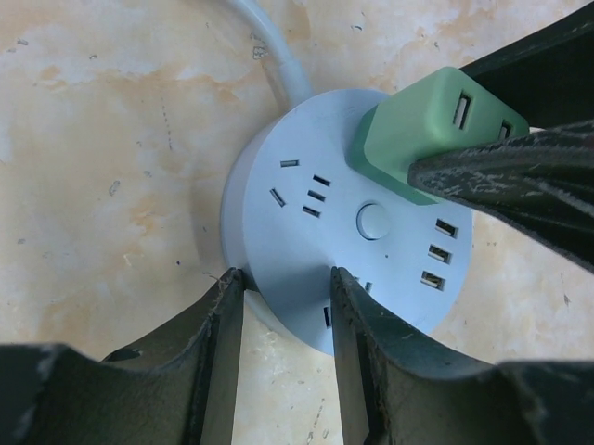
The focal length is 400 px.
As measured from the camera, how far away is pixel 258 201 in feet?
0.459

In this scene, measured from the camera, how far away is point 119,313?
0.470ft

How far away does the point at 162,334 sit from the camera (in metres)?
0.084

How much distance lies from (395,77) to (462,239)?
0.093 metres

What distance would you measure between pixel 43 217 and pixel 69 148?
26 mm

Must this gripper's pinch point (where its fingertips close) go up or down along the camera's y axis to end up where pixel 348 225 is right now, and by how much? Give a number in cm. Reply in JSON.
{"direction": "up", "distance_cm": 1.8}

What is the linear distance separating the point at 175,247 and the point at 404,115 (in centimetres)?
9.6

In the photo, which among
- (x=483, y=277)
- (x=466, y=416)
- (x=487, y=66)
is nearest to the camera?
(x=466, y=416)

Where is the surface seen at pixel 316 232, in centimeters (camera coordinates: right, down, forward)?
(0.7, 0.4, 14.8)

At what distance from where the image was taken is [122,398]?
43mm

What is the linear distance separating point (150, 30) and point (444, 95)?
0.374 feet

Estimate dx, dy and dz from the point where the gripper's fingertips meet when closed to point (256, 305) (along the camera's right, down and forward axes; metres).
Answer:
(-0.012, 0.014, 0.010)

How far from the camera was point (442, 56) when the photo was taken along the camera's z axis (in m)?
0.228

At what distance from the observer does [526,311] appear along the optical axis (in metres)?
0.245

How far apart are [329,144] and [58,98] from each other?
9.9 centimetres

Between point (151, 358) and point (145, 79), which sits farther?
point (145, 79)

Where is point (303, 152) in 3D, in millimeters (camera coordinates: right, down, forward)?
(2, -26, 147)

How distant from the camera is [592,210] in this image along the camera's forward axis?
3.92 inches

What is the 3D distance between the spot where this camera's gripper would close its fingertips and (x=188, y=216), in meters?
0.045

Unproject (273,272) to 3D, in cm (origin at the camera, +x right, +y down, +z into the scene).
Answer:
(-0.8, 1.7, 14.1)

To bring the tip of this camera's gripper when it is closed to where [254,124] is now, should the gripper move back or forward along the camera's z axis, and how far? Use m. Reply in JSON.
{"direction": "forward", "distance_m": 0.023}

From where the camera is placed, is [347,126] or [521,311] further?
[521,311]

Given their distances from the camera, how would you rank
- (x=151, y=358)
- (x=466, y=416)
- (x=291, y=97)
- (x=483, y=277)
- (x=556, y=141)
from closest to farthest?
1. (x=466, y=416)
2. (x=151, y=358)
3. (x=556, y=141)
4. (x=291, y=97)
5. (x=483, y=277)

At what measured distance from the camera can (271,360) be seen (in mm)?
169

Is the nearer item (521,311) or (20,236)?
(20,236)

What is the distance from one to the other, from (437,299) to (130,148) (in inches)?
5.41

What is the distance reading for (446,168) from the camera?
11.8 cm
